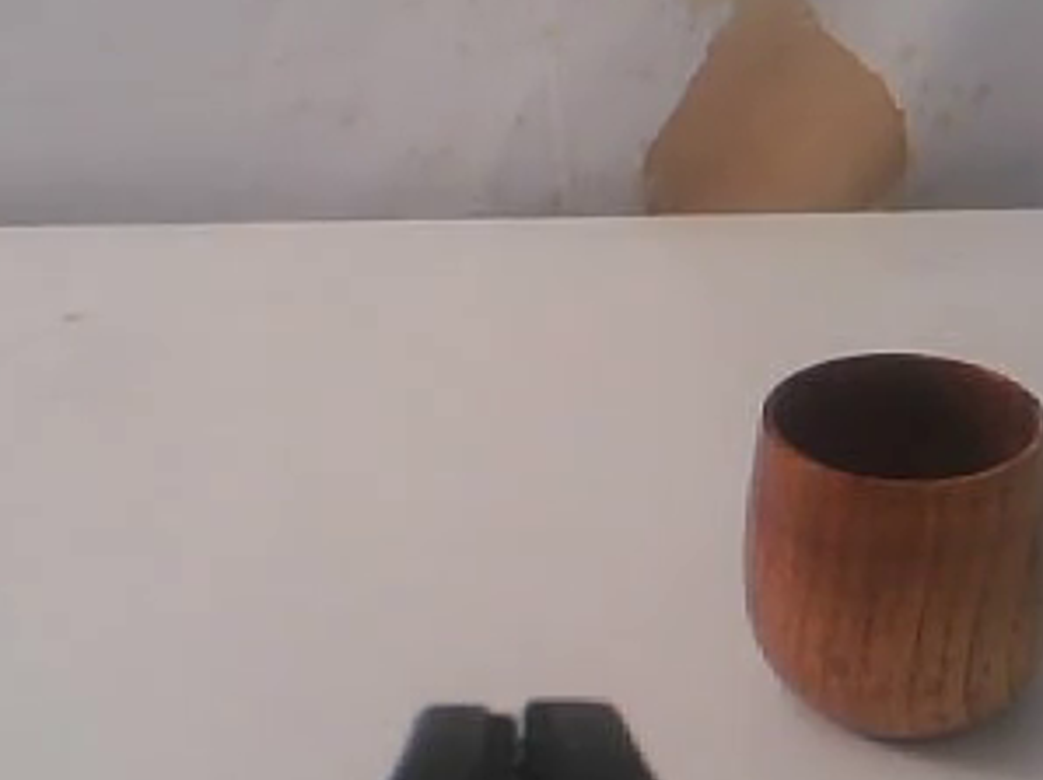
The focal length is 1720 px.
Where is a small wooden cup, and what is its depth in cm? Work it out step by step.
Location: (904, 487)
Opposite edges: (903, 355), (903, 736)
Apparent size = 736 - 355 = 381 px
Real size ≈ 9.1 cm
Distance from the camera = focal length × real size / apparent size = 1720 × 9.1 / 381 = 41.1 cm
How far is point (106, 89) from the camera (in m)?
0.714
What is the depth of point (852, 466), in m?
0.436
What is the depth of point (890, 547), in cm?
38.1
